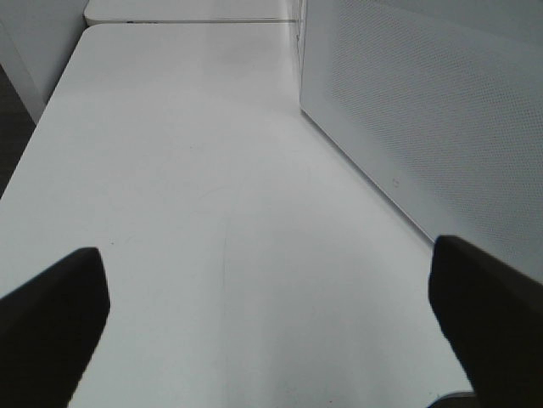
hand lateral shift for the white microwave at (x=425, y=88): Right 13.0 cm
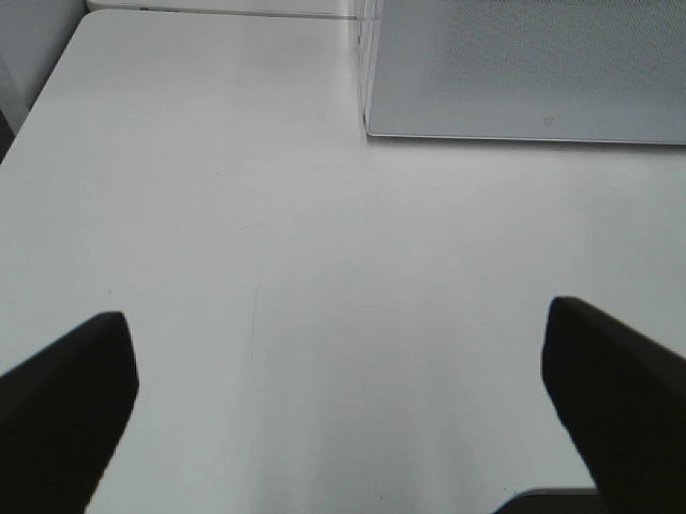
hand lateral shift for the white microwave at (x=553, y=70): Right 19.1 cm
